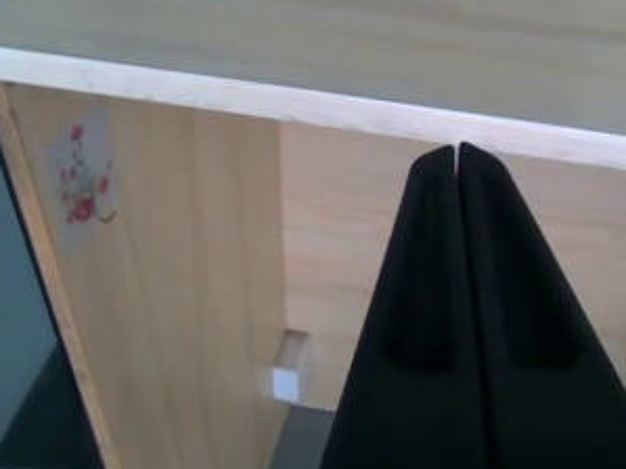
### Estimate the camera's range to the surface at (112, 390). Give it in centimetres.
It's about 51.8 centimetres away.

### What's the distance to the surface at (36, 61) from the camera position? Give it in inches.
Around 13.2 inches.

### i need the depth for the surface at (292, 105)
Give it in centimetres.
The camera is 30.9 centimetres from the surface at (292, 105).

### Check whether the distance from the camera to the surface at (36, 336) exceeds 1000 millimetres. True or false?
true

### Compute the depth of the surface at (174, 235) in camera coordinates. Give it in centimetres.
That's 57.5 centimetres.

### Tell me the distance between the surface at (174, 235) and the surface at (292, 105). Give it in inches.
I'd say 11.5 inches.

